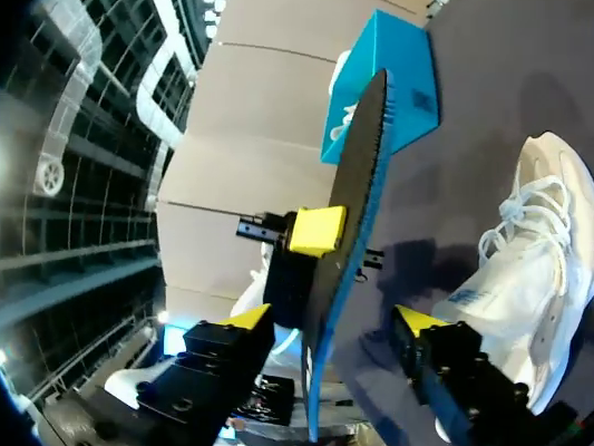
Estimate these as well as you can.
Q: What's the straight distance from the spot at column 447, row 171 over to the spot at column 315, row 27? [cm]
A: 200 cm
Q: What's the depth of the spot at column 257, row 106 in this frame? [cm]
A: 170 cm
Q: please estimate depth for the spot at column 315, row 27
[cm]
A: 151 cm
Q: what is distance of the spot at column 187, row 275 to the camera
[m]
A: 1.78 m
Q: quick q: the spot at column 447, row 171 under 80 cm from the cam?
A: Yes
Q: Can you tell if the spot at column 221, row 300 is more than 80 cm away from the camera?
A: Yes
